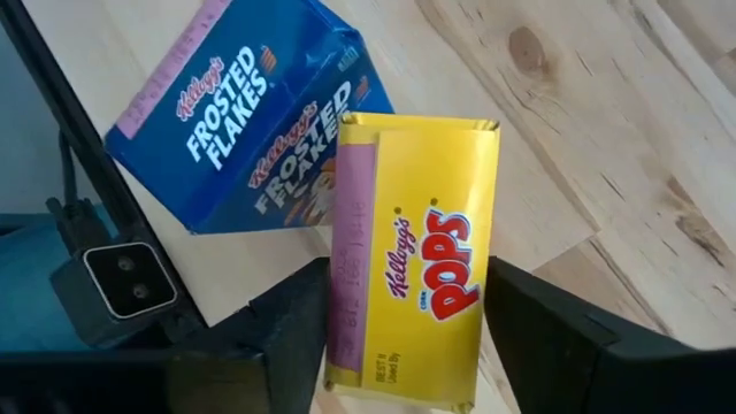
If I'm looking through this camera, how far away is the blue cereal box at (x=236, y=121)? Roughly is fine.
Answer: ~0.10 metres
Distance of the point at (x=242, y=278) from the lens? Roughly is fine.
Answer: ~0.23 metres
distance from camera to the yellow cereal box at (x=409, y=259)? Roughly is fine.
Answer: ~0.09 metres
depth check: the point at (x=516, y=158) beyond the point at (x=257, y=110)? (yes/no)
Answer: yes
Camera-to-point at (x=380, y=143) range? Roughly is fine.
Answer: ~0.09 metres
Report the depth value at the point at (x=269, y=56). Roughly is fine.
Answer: ~0.10 metres
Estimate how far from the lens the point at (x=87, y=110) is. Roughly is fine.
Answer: ~0.25 metres
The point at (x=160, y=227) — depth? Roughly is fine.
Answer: ~0.24 metres
